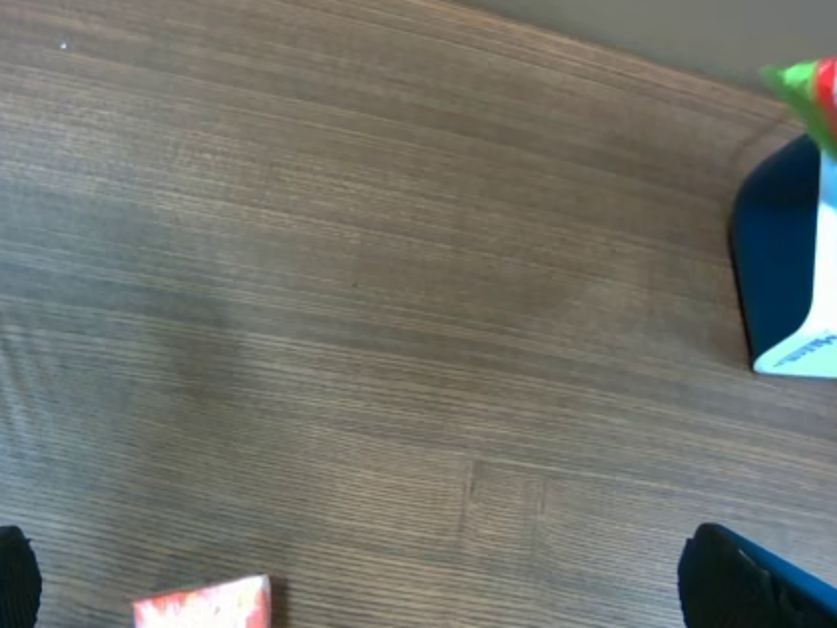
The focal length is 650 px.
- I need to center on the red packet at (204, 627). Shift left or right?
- left
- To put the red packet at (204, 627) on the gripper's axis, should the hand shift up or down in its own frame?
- down
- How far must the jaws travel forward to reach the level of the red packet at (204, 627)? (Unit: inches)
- 3.8 inches
